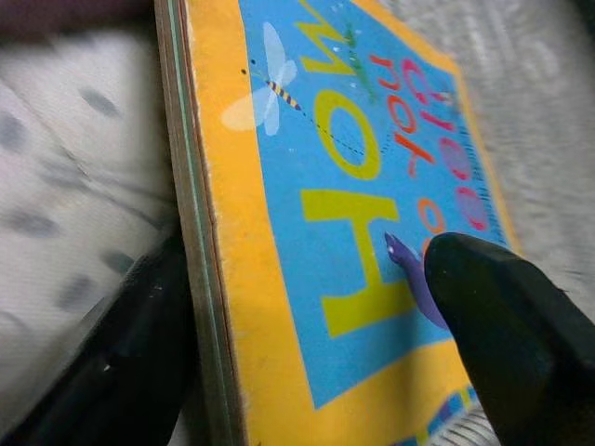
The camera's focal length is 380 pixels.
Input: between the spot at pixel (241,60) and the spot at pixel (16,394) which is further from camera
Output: the spot at pixel (241,60)
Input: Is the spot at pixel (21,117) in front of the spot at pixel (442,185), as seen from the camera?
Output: yes
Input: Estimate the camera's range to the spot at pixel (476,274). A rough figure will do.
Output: 0.08 m
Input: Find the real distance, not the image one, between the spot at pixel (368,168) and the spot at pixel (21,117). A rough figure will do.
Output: 0.09 m
